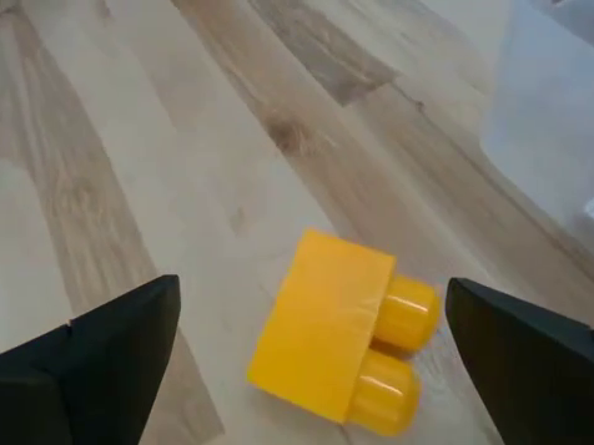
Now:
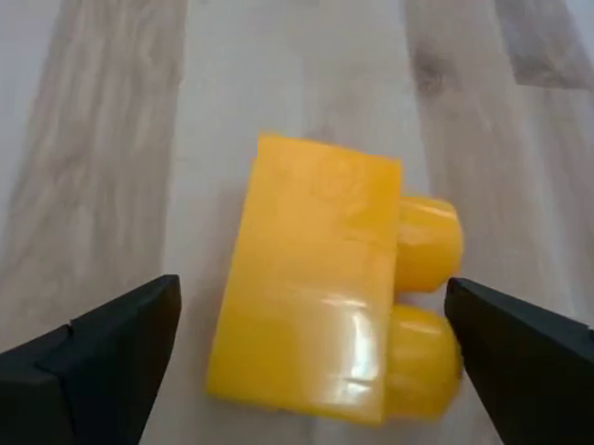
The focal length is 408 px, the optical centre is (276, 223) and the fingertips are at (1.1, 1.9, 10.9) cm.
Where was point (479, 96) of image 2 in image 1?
[323, 130]
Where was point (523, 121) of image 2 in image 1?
[358, 128]
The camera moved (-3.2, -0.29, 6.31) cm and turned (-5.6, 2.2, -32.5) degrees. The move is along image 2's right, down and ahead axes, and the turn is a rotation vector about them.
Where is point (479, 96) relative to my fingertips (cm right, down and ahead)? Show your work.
In image 1: (323, 130)
Lens distortion: small
Corrected for the turn = (323, 130) rotated by (5.6, -2.2, 32.5) degrees = (363, 126)
Parallax in x = 363 − 479 = -116 px
Pixels from centre = 363 − 276 = 87 px
Depth = (focal length × move right − pixels from centre × move ahead) / parallax = (408 × (-3.2) − 87 × 6.31) / (-116) = (-1305.6 − 548.97) / (-116) = -1854.57 / (-116) = 16.0 cm
Right of the camera = (x − centre x) × depth / focal length = (479 − 276) × 16.0 / 408 = 8.0 cm
Down from the camera = (y − centre y) × depth / focal length = (96 − 223) × 16.0 / 408 = -5.0 cm
Offset = (right, down, depth) − fingertips = (8.0, -5.0, 16.0) − (1.1, 1.9, 10.9) = (6.9, -6.9, 5.1) cm
Would closing now pinch that exact spot? no
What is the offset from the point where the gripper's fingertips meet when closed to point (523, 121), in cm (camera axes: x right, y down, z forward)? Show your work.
In image 1: (358, 128)
Lens distortion: small
Corrected for the turn = (358, 128) rotated by (5.6, -2.2, 32.5) degrees = (394, 144)
Parallax in x = 394 − 523 = -129 px
Pixels from centre = 394 − 276 = 118 px
Depth = (focal length × move right − pixels from centre × move ahead) / parallax = (408 × (-3.2) − 118 × 6.31) / (-129) = (-1305.6 − 744.58) / (-129) = -2050.18 / (-129) = 15.9 cm
Right of the camera = (x − centre x) × depth / focal length = (523 − 276) × 15.9 / 408 = 9.6 cm
Down from the camera = (y − centre y) × depth / focal length = (121 − 223) × 15.9 / 408 = -4.0 cm
Offset = (right, down, depth) − fingertips = (9.6, -4.0, 15.9) − (1.1, 1.9, 10.9) = (8.5, -5.9, 5.0) cm
Would closing now pinch that exact spot? no
